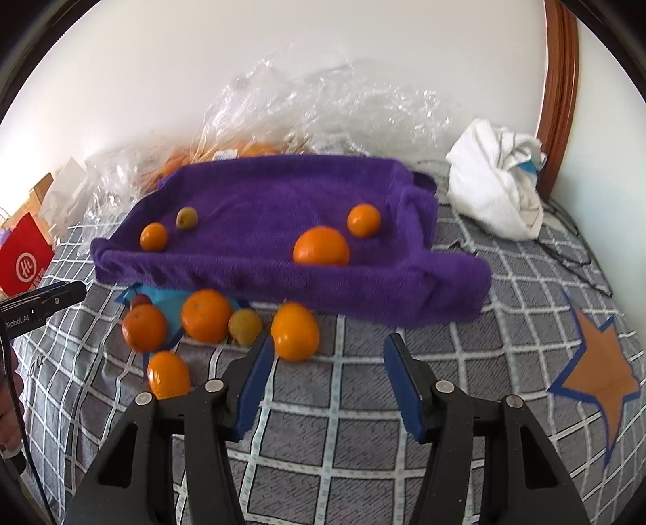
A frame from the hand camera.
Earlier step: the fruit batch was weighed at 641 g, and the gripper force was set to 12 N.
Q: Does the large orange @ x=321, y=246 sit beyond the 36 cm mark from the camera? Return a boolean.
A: False
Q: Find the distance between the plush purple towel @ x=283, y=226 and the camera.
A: Its depth is about 24.8 cm.
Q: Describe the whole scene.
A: A table covered with a grey and white checked cloth holds a purple towel with several round fruits on and in front of it. Clear plastic bags and a crumpled white cloth lie towards the back, and star shapes decorate the tablecloth. Black gripper jaws reach in from the bottom of the view.
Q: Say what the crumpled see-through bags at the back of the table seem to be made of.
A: Thin clear plastic
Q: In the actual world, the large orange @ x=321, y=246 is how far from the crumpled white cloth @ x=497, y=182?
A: Looks like 20.1 cm.
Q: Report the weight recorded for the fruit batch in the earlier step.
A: The fruit batch weighed 641 g.
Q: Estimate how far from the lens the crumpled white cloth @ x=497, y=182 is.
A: Its depth is about 20.5 cm.
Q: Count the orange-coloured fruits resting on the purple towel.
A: Four
